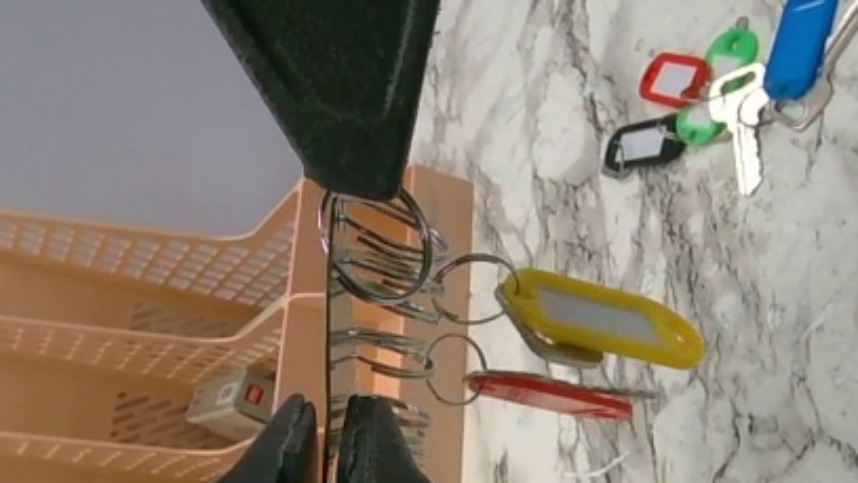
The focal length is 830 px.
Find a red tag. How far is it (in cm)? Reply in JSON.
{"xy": [675, 76], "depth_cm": 35.9}
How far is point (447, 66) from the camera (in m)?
0.58
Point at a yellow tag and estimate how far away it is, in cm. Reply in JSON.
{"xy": [582, 319], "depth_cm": 17.7}
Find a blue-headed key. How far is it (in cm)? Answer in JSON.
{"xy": [812, 7], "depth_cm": 30.2}
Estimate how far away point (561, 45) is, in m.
0.45
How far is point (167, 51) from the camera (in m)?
0.80
